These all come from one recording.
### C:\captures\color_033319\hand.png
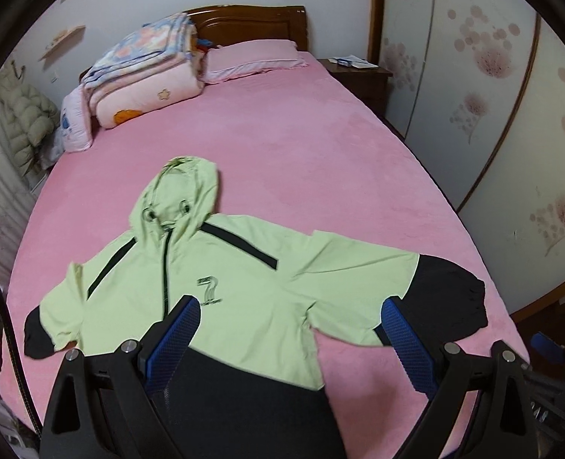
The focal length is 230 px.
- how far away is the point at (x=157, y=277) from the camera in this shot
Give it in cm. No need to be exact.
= 45
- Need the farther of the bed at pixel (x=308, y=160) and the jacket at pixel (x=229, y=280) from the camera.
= bed
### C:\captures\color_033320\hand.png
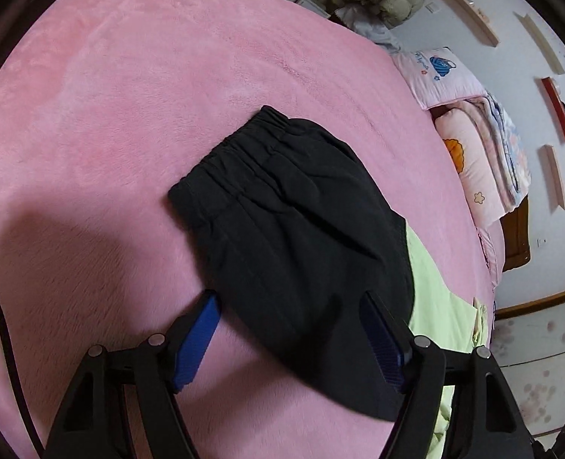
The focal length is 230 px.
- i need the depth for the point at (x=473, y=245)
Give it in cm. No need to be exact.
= 72
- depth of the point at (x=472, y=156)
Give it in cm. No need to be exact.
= 80
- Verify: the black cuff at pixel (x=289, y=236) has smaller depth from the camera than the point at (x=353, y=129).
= yes
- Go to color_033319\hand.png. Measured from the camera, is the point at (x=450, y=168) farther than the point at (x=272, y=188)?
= yes
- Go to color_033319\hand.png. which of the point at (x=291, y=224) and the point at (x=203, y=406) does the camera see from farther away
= point at (x=291, y=224)
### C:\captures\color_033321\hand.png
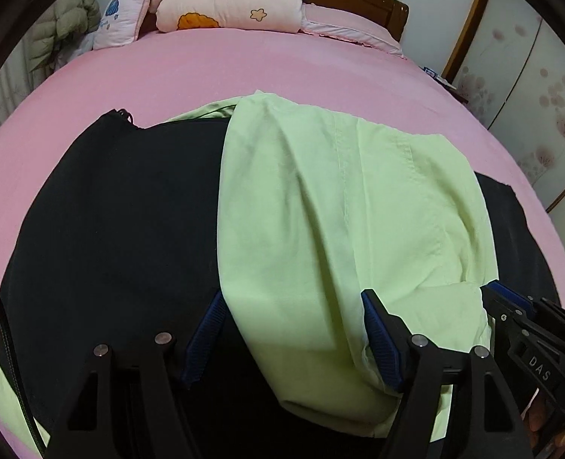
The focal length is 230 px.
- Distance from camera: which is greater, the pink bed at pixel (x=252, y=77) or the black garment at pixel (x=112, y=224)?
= pink bed
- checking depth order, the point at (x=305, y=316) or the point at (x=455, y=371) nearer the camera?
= point at (x=455, y=371)
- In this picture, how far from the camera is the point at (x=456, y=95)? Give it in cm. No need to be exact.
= 111
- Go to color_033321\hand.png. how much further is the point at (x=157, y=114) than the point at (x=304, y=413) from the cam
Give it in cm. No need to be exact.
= 19
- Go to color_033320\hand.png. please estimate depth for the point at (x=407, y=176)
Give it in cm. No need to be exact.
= 30
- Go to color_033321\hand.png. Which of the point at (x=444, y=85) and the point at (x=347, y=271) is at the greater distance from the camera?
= point at (x=444, y=85)
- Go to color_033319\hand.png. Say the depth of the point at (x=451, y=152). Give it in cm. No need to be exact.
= 105
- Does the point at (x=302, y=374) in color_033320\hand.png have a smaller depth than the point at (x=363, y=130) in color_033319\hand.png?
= yes
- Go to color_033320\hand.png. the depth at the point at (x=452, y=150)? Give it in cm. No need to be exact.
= 86
